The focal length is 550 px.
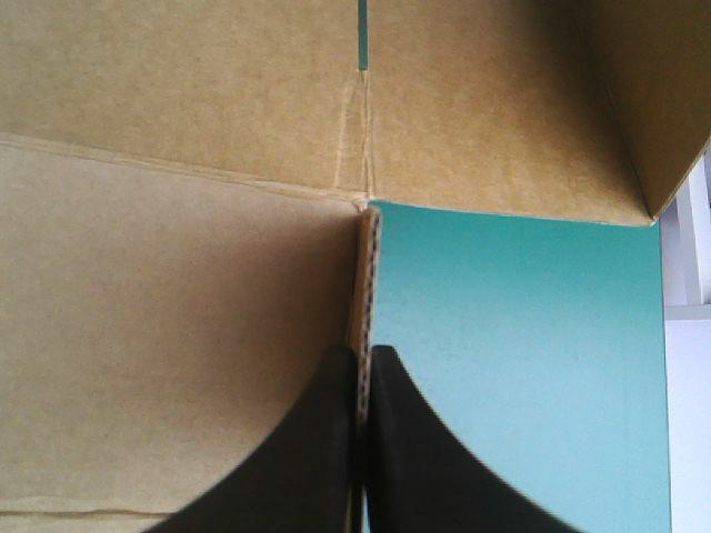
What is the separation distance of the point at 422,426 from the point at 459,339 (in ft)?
0.912

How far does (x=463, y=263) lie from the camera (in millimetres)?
365

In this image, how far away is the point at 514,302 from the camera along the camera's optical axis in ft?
1.264

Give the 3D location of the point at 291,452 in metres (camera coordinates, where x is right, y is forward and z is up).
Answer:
(-0.009, 0.078, -0.030)

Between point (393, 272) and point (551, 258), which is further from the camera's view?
point (551, 258)

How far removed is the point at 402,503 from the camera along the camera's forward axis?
65mm

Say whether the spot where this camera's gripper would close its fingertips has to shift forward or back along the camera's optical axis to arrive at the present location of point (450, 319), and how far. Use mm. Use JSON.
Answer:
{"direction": "forward", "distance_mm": 231}

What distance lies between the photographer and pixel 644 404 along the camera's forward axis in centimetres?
44.2

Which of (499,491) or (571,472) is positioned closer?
(499,491)

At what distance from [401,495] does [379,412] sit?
24 millimetres

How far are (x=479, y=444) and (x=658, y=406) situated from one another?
19.4 centimetres

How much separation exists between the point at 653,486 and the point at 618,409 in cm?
7.2

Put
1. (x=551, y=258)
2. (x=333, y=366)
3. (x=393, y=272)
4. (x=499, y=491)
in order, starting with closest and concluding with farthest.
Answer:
(x=499, y=491), (x=333, y=366), (x=393, y=272), (x=551, y=258)

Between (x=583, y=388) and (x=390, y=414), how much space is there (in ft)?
1.207

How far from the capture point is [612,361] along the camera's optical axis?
0.429m

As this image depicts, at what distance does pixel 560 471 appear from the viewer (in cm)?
38.5

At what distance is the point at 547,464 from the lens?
0.379 metres

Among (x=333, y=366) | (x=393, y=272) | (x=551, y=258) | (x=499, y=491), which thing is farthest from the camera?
(x=551, y=258)

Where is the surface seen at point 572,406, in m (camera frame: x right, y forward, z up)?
(0.158, 0.400, -0.120)

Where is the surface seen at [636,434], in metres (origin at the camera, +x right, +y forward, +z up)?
(0.219, 0.430, -0.151)

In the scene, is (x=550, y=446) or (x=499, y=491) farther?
(x=550, y=446)

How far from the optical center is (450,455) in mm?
78

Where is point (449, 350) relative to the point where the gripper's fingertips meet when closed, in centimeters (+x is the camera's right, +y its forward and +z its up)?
(5.9, 22.8, -3.8)

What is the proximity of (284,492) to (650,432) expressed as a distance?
0.462 metres

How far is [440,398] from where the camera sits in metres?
0.342

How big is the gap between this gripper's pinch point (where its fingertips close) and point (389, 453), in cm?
4.4
